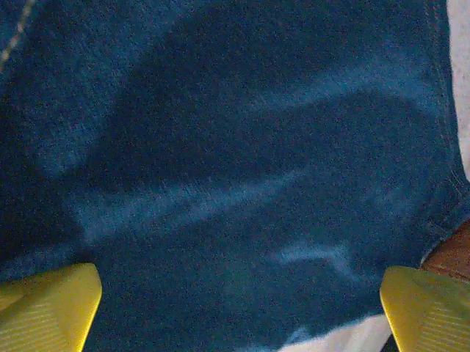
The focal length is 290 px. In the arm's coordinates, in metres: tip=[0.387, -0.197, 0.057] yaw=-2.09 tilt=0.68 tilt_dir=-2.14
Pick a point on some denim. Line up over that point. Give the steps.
Denim: at (242, 157)
Going straight down, the gripper lands at: (182, 224)
Offset right in the image ≈ 0.033 m
Offset up in the image ≈ 0.021 m
Image right, in the arm's axes = (cos(yaw), sin(yaw)) = (cos(-2.09), sin(-2.09)) = (-0.496, -0.868)
Image up, in the arm's axes = (-sin(yaw), cos(yaw)) = (0.868, -0.496)
Move = offset right × image right + offset up × image up = 0.033 × (-0.496, -0.868) + 0.021 × (0.868, -0.496) = (0.002, -0.039) m
Goal = tip + move = (0.387, -0.197) + (0.002, -0.039) = (0.389, -0.236) m
Length of the move = √(0.002² + (-0.039)²) = 0.039 m
Lined up before moving (within 0.02 m)? 0.039 ≥ 0.02, so no
